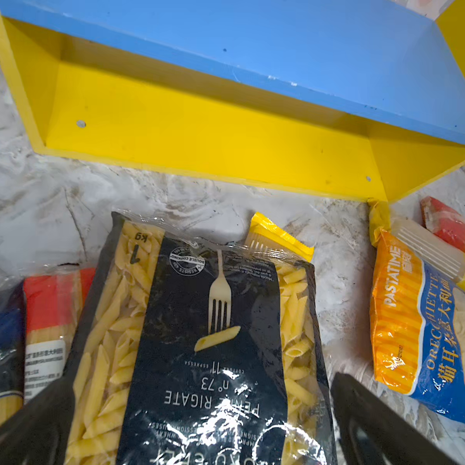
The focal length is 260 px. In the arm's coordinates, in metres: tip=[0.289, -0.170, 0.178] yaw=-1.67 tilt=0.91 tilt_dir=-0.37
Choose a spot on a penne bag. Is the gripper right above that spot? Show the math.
Penne bag: pixel (198, 322)
Where the gripper would land: (157, 381)
Error right in the image ≈ 0.028 m
Error up in the image ≈ 0.037 m
Image right, in the arm's axes = (cos(yaw), sin(yaw)) = (cos(-1.67), sin(-1.67)) = (-0.099, -0.995)
Image up, in the arm's axes = (-sin(yaw), cos(yaw)) = (0.995, -0.099)
Move = error right · image right + error up · image up = 0.028 · (-0.099, -0.995) + 0.037 · (0.995, -0.099) = (0.034, -0.032) m
New position = tip + move = (0.289, -0.170) + (0.034, -0.032) = (0.323, -0.202) m
Distance to move = √(0.034² + (-0.032)²) = 0.047 m
Lined up (within 0.02 m)? 0.047 ≥ 0.02, so no
